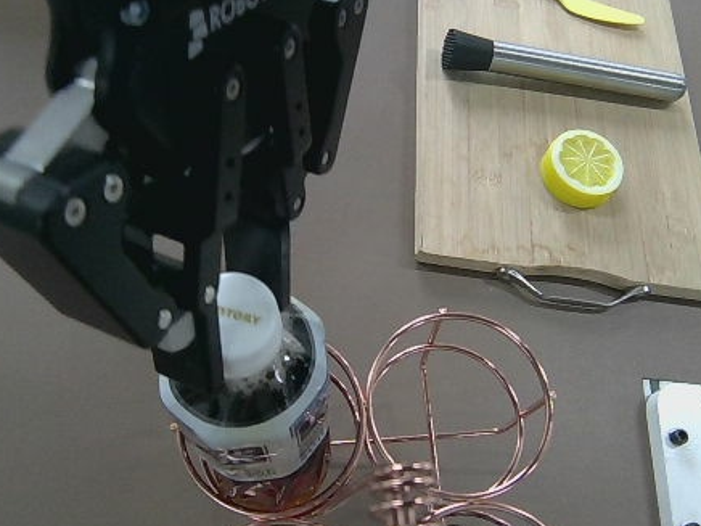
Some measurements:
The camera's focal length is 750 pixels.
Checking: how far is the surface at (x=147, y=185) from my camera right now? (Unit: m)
~0.197 meters

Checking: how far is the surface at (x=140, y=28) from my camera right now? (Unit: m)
~0.172 meters

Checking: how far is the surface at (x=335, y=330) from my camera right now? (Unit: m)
~0.508 meters

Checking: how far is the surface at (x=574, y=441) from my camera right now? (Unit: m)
~0.506 meters

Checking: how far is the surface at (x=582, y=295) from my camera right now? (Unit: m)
~0.558 meters

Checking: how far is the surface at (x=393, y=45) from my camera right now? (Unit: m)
~0.633 meters

